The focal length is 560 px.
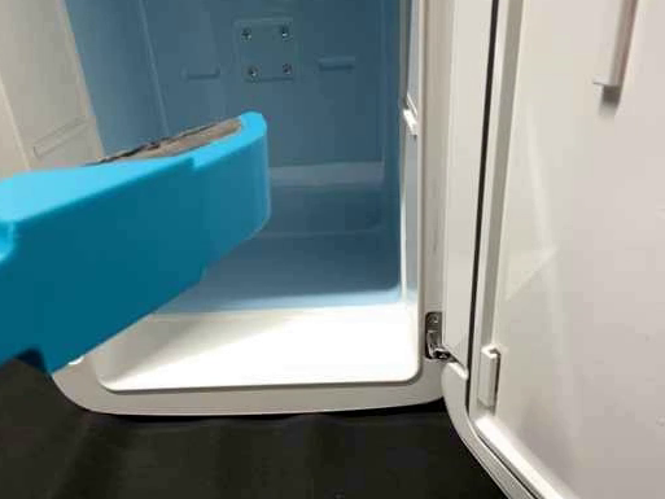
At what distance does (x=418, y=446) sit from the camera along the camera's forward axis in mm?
351

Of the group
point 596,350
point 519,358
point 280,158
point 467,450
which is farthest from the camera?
point 280,158

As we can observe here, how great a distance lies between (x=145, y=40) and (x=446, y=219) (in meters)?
0.316

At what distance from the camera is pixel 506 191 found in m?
0.259

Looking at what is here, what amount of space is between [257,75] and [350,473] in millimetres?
334

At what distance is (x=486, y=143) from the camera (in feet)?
0.846

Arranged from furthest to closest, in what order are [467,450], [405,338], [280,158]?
[280,158] → [405,338] → [467,450]

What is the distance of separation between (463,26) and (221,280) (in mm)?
294

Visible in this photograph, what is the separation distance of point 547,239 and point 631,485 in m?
0.104

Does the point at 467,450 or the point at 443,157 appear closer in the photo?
the point at 443,157

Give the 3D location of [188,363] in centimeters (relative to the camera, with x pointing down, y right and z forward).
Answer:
(7.8, -9.9, 38.7)

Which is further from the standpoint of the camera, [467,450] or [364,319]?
[364,319]

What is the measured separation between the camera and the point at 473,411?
0.320 m

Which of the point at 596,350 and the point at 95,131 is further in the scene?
the point at 95,131

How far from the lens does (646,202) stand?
0.641 feet

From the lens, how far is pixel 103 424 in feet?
1.247

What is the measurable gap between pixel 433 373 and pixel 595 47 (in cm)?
22.0

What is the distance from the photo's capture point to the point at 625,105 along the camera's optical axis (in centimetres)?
19.4

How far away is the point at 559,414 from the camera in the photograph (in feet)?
0.867

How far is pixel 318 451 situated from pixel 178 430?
9.5 centimetres

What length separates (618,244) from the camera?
210 millimetres

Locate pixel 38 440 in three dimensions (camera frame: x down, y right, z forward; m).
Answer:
(0.126, -0.194, 0.373)

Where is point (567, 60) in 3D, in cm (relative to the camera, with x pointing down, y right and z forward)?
(-7.0, 8.6, 21.1)
